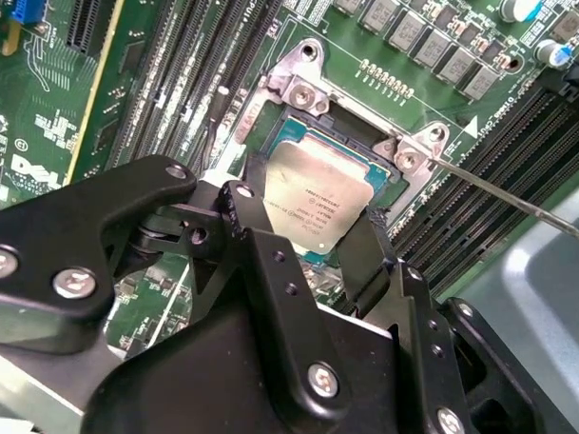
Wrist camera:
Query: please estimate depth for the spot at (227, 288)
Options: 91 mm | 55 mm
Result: 91 mm
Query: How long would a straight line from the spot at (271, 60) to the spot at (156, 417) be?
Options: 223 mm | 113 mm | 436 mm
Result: 113 mm
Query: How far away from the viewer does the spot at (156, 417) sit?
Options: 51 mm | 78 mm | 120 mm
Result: 51 mm
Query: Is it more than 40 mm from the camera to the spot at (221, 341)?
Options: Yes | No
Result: Yes
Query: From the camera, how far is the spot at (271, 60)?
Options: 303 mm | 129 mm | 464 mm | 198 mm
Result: 129 mm
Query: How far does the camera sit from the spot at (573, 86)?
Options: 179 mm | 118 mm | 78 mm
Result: 118 mm
